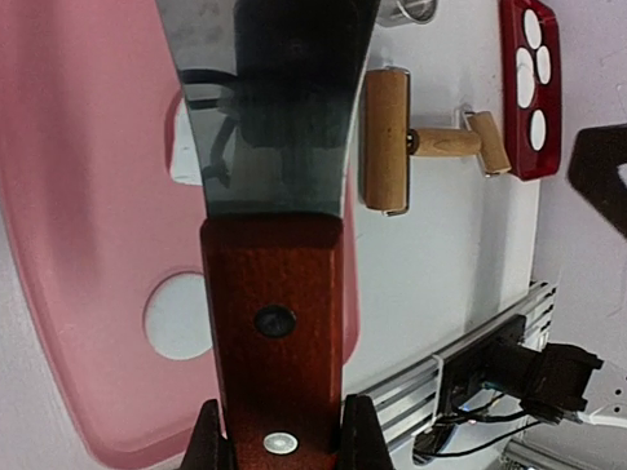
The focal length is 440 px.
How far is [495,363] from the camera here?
0.491m

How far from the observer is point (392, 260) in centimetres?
37.8

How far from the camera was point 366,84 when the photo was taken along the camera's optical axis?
31.4cm

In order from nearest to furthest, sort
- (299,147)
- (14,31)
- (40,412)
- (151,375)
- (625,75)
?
(299,147)
(14,31)
(40,412)
(151,375)
(625,75)

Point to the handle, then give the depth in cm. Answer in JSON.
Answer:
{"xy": [273, 323], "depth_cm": 6.9}

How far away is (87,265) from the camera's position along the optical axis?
214 millimetres

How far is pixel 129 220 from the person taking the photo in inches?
8.90

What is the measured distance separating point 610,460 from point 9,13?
0.909 metres

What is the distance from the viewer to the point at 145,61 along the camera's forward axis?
213 millimetres

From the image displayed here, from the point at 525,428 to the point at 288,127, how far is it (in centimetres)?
75.8

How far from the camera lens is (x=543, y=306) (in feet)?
2.005

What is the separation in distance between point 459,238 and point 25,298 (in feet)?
1.292

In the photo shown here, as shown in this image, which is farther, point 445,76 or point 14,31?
point 445,76

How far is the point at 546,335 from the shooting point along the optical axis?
63.2 centimetres

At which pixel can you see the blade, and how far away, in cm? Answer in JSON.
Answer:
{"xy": [266, 52], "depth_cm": 5.5}

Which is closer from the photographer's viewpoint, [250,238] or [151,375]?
[250,238]

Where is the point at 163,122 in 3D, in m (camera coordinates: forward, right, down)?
(0.227, -0.083, -0.062)

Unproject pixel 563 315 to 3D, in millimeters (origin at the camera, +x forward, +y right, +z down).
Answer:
(608, 389, 131)

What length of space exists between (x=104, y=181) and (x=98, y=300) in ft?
0.216
